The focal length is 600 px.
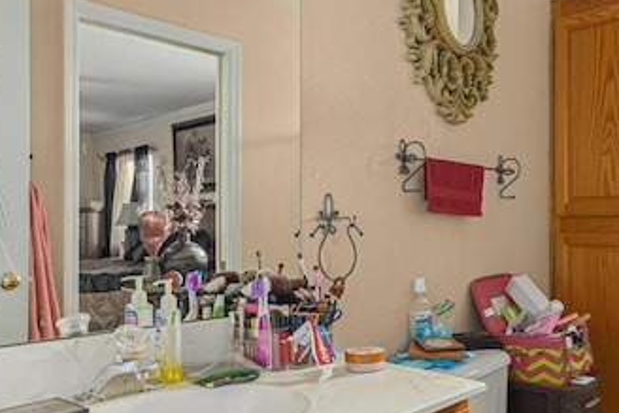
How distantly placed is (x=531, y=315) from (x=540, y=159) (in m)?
0.77

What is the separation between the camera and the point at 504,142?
236 centimetres

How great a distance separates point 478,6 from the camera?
2210mm

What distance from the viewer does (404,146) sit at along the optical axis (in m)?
1.94

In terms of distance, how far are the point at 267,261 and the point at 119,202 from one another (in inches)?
15.3

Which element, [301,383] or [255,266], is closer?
[301,383]

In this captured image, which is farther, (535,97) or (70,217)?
(535,97)

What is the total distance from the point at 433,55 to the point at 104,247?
1239 millimetres

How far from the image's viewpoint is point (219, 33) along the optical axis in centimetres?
155

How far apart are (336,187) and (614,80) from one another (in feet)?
4.75

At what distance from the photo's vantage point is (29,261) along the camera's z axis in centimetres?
126

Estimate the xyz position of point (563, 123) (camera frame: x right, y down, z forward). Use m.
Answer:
(1.15, -0.38, 2.55)

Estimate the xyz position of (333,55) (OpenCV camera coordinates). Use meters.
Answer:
(0.08, -0.44, 1.76)

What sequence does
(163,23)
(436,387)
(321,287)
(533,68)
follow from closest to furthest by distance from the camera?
(436,387)
(163,23)
(321,287)
(533,68)

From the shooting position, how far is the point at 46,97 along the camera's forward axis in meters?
1.28

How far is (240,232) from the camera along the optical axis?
1.56m

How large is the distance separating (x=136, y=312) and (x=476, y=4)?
1642mm

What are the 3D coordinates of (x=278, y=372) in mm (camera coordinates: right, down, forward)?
(-61, 372, 1364)

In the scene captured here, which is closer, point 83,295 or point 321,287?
point 83,295

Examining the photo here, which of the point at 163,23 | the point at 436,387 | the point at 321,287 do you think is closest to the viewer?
the point at 436,387

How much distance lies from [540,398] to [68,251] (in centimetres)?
153

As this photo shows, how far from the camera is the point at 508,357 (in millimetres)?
1902

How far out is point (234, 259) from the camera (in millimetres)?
1546
